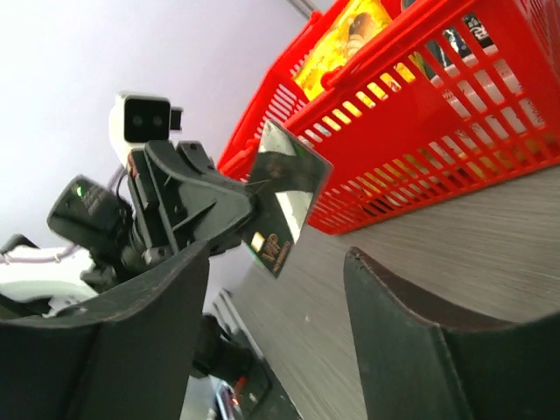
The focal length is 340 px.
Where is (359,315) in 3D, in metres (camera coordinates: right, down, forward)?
(0.027, 0.037, 0.120)

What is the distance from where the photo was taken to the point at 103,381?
0.209 ft

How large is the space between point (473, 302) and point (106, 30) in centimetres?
82.5

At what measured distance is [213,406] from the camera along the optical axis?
24.66 inches

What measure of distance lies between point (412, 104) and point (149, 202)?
25.0 centimetres

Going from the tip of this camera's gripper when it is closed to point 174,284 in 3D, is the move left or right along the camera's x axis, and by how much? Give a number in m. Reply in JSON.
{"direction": "left", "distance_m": 0.029}

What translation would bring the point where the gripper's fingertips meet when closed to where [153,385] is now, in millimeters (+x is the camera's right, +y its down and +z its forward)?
(-30, 27, -63)

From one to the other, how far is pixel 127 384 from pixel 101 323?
19 mm

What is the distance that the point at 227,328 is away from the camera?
743 mm

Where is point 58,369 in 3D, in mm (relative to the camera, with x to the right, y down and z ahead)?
(-36, 26, 54)

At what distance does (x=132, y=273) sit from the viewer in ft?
1.153

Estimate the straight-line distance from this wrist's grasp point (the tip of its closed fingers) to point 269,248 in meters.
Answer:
0.068

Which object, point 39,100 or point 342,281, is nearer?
point 342,281

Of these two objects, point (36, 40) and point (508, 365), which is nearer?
point (508, 365)

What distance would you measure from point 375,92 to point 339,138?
0.068 m

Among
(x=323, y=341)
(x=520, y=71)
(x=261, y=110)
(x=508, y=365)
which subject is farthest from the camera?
(x=261, y=110)

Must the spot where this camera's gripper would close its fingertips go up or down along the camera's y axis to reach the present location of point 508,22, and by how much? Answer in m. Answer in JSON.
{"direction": "up", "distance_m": 0.151}

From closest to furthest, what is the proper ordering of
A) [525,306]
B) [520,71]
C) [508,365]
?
[508,365]
[520,71]
[525,306]

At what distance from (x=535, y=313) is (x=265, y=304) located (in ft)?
1.534

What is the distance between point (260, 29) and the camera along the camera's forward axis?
0.838 metres

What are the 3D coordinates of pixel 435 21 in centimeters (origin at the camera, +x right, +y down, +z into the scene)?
(11.0, -13.5, 24.3)

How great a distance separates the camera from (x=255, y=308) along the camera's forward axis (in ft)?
2.298

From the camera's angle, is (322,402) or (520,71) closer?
(520,71)

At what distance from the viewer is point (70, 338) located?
5.2cm

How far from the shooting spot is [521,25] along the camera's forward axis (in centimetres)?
24.2

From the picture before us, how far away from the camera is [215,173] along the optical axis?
0.879 feet
